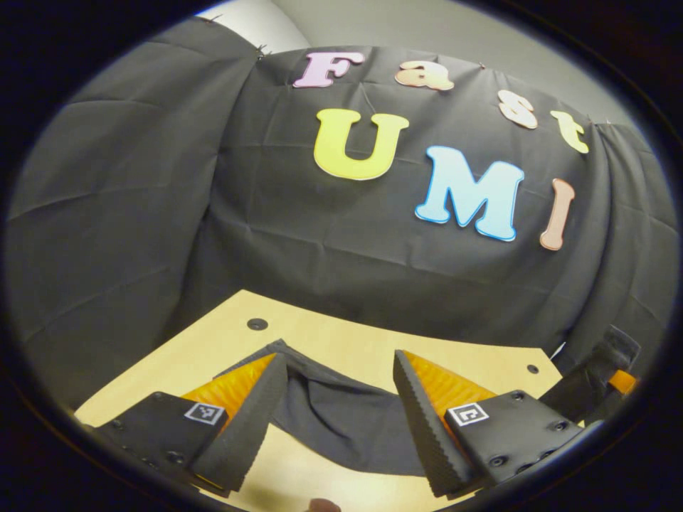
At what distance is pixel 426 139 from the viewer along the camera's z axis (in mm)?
656

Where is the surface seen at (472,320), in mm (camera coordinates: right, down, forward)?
(502, 277, 738)

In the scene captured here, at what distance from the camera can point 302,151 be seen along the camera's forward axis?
80.7cm

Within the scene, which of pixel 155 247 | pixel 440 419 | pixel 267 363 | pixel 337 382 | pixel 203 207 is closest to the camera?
pixel 440 419

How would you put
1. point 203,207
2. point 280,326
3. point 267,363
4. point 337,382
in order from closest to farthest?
point 267,363 → point 337,382 → point 280,326 → point 203,207

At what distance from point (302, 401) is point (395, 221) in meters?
0.66

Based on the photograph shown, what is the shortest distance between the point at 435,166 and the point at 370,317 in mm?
679

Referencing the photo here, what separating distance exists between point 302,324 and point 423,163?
71.2 cm

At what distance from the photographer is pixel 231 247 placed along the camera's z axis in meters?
1.03

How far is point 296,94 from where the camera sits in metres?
0.75

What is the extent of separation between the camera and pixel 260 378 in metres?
0.10

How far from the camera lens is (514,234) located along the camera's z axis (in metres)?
0.61

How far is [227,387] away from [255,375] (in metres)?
0.02

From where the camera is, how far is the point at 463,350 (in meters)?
0.58

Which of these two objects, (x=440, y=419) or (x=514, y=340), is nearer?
(x=440, y=419)

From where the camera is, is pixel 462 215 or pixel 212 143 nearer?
pixel 462 215

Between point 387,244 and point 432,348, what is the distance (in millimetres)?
422

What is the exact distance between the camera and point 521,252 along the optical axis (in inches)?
24.48

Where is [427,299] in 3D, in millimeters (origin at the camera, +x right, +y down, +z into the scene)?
(315, 176, 772)

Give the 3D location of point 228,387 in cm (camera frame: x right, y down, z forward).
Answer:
(-5.6, 7.3, 8.4)

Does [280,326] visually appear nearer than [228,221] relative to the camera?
Yes

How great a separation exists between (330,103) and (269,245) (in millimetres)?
733

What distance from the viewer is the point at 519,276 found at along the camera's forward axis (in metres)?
0.66
